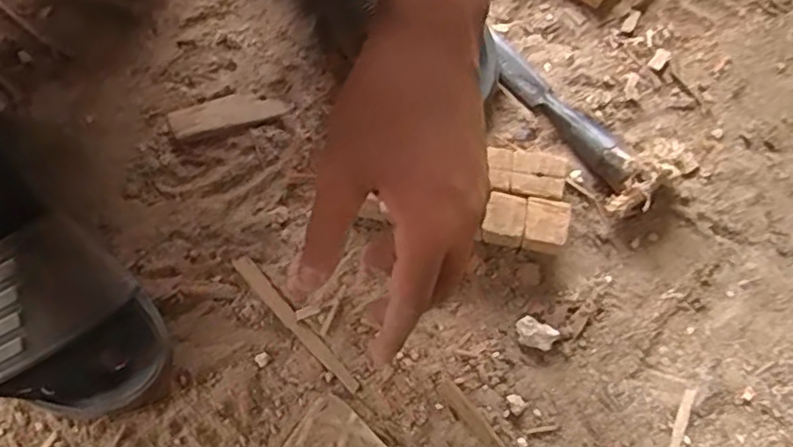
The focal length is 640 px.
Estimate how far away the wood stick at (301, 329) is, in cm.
47.0
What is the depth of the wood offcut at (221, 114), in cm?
50.3
